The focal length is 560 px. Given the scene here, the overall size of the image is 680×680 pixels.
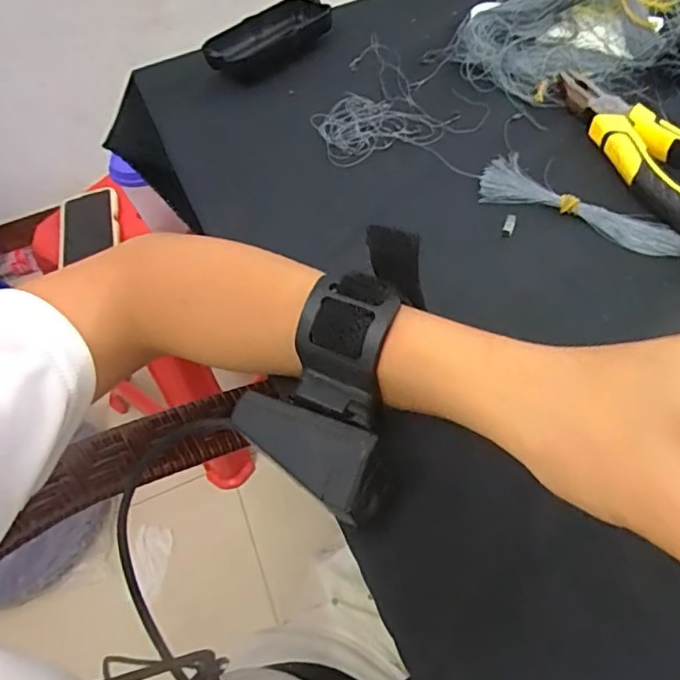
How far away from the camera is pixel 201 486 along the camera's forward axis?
3.481 ft

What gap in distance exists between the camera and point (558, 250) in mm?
313

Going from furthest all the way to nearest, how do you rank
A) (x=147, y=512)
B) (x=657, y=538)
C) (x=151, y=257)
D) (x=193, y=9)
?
(x=193, y=9) → (x=147, y=512) → (x=151, y=257) → (x=657, y=538)

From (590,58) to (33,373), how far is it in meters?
0.418

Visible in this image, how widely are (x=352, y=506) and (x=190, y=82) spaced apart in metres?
0.407

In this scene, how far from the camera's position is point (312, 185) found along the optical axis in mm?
387

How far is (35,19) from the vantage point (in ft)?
3.722

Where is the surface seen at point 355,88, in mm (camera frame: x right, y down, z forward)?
(12, -190, 410)

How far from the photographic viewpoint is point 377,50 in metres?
0.450

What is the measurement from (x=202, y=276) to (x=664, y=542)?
20.0 centimetres

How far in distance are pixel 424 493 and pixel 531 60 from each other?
33.8cm

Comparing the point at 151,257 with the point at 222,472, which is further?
the point at 222,472

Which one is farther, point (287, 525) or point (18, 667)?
point (287, 525)

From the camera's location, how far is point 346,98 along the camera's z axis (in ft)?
1.313

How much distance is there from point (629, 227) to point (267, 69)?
1.026ft

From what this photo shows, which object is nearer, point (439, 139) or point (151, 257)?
point (151, 257)

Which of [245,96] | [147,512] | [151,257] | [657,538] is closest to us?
[657,538]

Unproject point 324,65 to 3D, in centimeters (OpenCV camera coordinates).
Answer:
(-1.3, -22.5, 44.6)

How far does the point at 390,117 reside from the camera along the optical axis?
390mm

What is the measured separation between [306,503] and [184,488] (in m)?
0.229

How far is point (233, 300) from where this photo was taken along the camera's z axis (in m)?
0.245

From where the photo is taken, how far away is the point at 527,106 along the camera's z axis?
0.381 meters

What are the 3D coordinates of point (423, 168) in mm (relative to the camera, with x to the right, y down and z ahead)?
(55, -113, 358)
